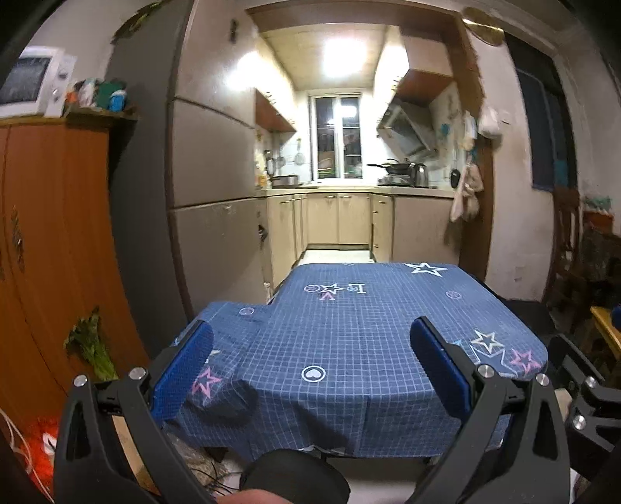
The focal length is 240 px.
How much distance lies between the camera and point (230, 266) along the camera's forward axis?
0.93m

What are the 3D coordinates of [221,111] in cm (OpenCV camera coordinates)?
(-35.1, -55.8, 74.7)

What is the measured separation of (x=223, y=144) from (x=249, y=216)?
0.38 meters

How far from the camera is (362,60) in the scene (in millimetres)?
1996

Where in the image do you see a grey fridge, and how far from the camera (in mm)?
[209, 174], 748 mm

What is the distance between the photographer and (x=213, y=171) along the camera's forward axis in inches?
30.17

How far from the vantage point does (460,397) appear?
0.201 feet

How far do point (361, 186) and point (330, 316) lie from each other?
276.7cm

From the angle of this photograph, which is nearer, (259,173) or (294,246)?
(294,246)

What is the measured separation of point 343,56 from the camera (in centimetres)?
193.9

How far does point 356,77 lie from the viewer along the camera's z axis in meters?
2.50

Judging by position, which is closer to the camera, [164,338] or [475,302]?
[475,302]

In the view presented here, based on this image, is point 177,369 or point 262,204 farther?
point 262,204

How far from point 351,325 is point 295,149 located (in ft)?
10.67

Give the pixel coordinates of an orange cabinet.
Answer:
(46, 252)

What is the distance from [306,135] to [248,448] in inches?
139.58

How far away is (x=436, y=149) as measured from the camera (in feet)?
5.96

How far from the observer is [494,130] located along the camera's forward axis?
0.90 meters

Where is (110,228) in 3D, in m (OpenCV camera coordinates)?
(-0.661, -0.087, 0.562)
